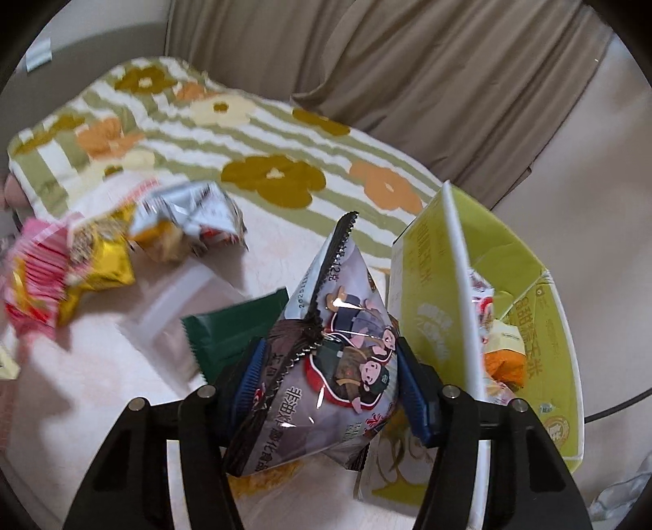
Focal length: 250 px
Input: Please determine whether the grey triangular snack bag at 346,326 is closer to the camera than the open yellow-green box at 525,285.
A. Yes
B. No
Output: A.
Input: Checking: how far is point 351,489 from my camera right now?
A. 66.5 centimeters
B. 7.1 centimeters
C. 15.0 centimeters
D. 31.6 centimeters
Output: C.
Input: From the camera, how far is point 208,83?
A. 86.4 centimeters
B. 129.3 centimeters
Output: A.
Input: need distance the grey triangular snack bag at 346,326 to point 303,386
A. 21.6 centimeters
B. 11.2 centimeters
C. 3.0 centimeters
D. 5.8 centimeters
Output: C.
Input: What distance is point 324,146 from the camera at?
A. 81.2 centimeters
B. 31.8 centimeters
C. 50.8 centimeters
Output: A.
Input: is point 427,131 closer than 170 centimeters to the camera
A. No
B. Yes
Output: B.
